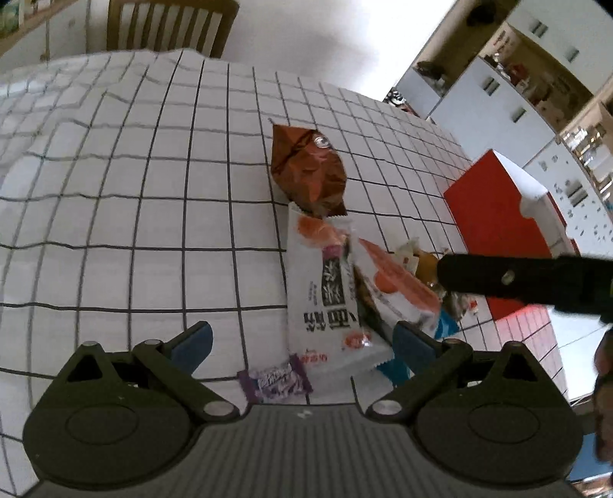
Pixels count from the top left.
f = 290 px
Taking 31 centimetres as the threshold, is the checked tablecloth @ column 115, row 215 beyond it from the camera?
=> No.
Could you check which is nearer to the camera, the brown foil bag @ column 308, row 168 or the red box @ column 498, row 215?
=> The brown foil bag.
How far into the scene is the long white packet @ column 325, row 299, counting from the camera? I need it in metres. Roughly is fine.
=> 0.18 metres.
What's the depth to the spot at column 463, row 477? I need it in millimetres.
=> 34 millimetres.
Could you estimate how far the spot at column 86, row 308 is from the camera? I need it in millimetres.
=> 145 millimetres.
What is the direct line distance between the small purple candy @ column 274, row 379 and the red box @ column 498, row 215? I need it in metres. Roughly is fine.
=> 0.32 metres.
